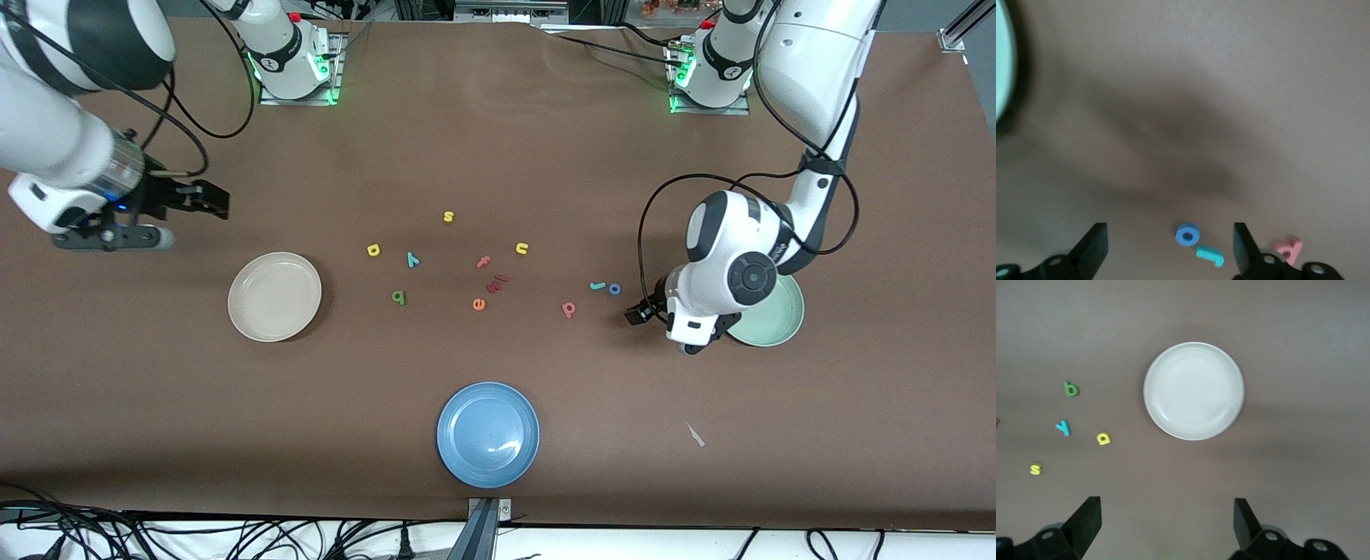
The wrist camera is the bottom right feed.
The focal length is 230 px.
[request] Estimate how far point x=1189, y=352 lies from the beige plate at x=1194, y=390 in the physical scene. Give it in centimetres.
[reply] That's roughly 7.7 centimetres.
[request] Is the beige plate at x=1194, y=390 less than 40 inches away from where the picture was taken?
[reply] Yes.
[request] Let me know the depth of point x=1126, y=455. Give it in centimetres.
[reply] About 51.7 centimetres from the camera.
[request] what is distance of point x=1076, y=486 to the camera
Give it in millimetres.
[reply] Its depth is about 540 millimetres.
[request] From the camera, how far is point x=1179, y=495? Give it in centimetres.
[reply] Its depth is about 54.3 centimetres.
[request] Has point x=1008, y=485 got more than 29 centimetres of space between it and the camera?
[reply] Yes.
